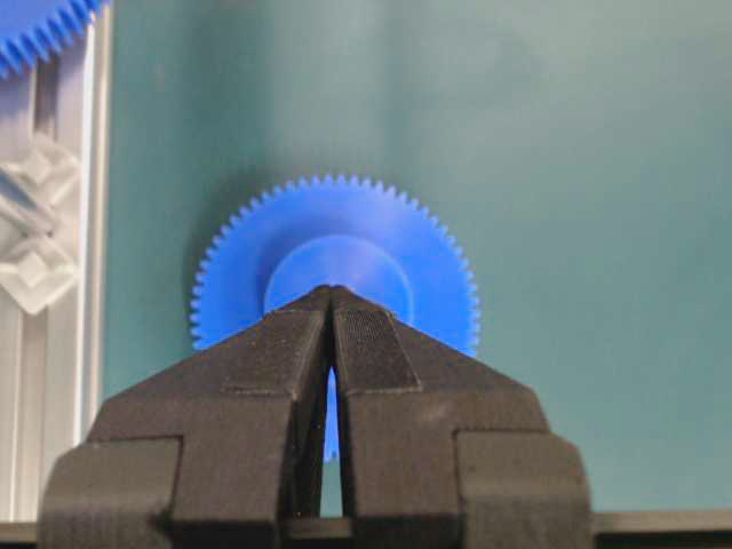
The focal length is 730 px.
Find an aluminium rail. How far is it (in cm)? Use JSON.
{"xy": [63, 343], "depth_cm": 24.0}
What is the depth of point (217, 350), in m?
0.12
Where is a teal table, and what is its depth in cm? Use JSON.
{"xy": [572, 170], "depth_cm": 29.5}
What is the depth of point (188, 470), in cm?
8.7
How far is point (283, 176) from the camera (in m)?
0.28
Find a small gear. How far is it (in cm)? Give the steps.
Pixel: (334, 265)
Edges: (202, 260), (468, 267)
Span in the image = sqrt((468 - 202)**2 + (267 - 260)**2) = 266 px
True span ~ 10.0 cm
Distance from the camera = focal length * true span / span in the image = 730 * 10.0 / 266 = 27.4 cm
